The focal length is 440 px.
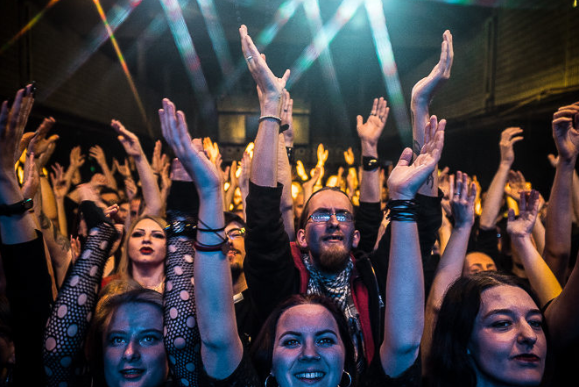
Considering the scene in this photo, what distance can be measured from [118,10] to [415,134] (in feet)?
24.6

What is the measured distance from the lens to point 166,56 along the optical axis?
10029mm

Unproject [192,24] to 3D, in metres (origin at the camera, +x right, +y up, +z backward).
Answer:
(-1.83, 3.18, -8.46)

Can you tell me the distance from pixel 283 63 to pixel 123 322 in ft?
31.2

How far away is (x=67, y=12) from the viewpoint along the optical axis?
23.4 feet

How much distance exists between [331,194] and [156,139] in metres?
9.05

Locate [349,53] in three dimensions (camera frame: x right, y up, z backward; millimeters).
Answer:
(1310, 3049, -9740)

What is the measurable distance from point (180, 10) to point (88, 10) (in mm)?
1502

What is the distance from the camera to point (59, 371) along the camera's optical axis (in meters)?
1.35

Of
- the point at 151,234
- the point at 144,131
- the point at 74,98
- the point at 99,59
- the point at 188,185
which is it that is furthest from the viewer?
the point at 144,131

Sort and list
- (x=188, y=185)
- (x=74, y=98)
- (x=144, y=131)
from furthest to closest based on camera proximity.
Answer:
(x=144, y=131)
(x=74, y=98)
(x=188, y=185)

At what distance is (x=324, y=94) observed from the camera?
11.9 metres

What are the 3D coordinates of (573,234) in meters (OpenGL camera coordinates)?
(1.69, -0.25, -2.58)

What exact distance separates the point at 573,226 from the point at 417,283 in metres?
2.80

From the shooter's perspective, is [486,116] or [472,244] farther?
[486,116]

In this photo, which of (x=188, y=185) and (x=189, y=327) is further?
(x=188, y=185)

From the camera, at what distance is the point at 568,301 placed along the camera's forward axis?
127 centimetres

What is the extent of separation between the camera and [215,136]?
11635mm

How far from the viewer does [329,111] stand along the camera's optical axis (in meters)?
12.1

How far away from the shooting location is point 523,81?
559 centimetres

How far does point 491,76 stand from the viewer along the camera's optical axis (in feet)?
20.3

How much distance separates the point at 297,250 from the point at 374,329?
54 cm

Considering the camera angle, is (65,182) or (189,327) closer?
(189,327)
